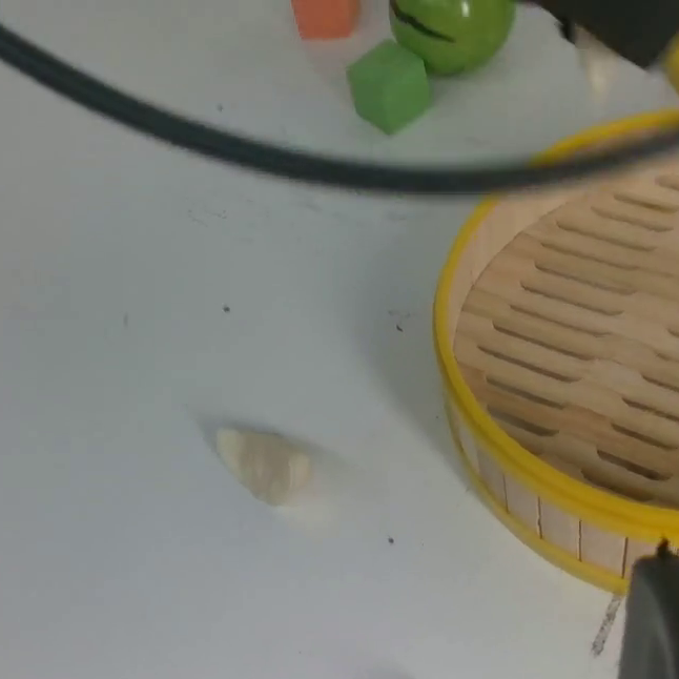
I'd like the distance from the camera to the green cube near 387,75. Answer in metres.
I'd estimate 0.566 metres.

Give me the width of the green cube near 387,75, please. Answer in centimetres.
About 4.9 centimetres.

